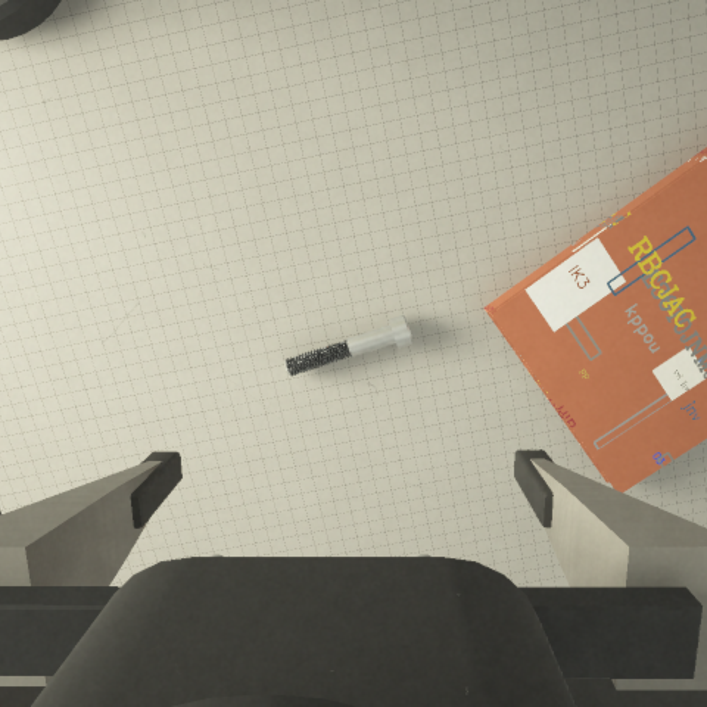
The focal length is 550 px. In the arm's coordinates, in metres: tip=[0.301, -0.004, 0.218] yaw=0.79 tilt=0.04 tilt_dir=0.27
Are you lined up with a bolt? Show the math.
Bolt: at (352, 346)
Where the gripper would land: (352, 365)
Gap right in the picture ≈ 0.001 m
Gap up in the picture ≈ 0.012 m
Picture right, in the arm's axes = (cos(yaw), sin(yaw)) = (cos(0.79), sin(0.79)) = (0.704, 0.710)
Picture up, in the arm's axes = (-sin(yaw), cos(yaw)) = (-0.710, 0.704)
Move = gap right · picture right + gap up · picture up = 0.001 · (0.704, 0.710) + 0.012 · (-0.710, 0.704) = (-0.008, 0.009) m
Goal = tip + move = (0.301, -0.004) + (-0.008, 0.009) = (0.293, 0.005) m
Distance to move = √((-0.008)² + 0.009²) = 0.012 m
Lined up (within 0.02 m)? 0.012 < 0.02, so yes
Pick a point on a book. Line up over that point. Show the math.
Book: at (691, 293)
Where the gripper would land: (352, 365)
Gap right in the picture ≈ 0.164 m
Gap up in the picture ≈ 0.036 m
Picture right, in the arm's axes = (cos(yaw), sin(yaw)) = (cos(0.79), sin(0.79)) = (0.704, 0.710)
Picture up, in the arm's axes = (-sin(yaw), cos(yaw)) = (-0.710, 0.704)
Move = gap right · picture right + gap up · picture up = 0.164 · (0.704, 0.710) + 0.036 · (-0.710, 0.704) = (0.090, 0.142) m
Goal = tip + move = (0.301, -0.004) + (0.090, 0.142) = (0.391, 0.138) m
Distance to move = √(0.090² + 0.142²) = 0.168 m
Lined up before the move (within 0.02 m)? 0.168 ≥ 0.02, so no
